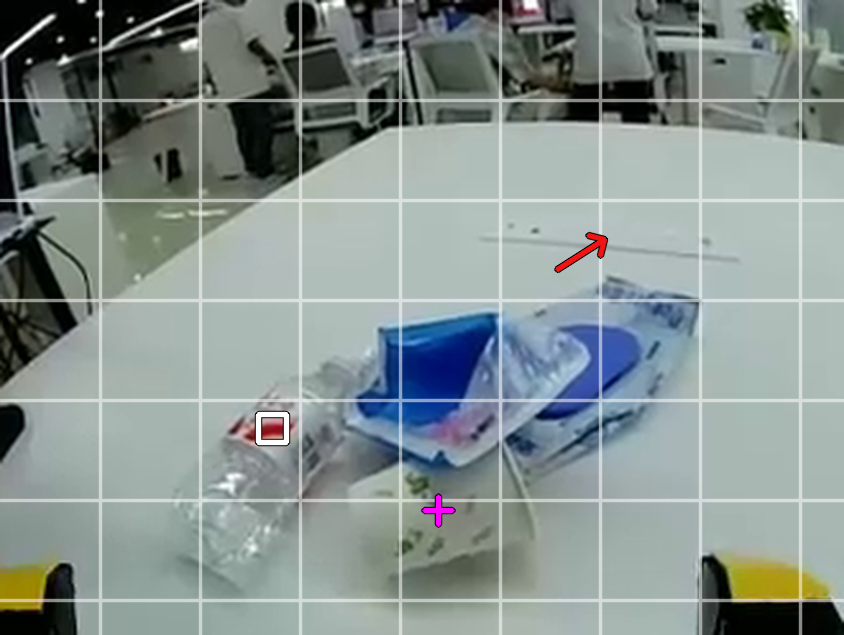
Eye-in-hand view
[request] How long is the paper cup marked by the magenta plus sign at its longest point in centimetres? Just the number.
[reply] 8.5
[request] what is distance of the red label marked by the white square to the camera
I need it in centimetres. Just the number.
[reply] 30.8
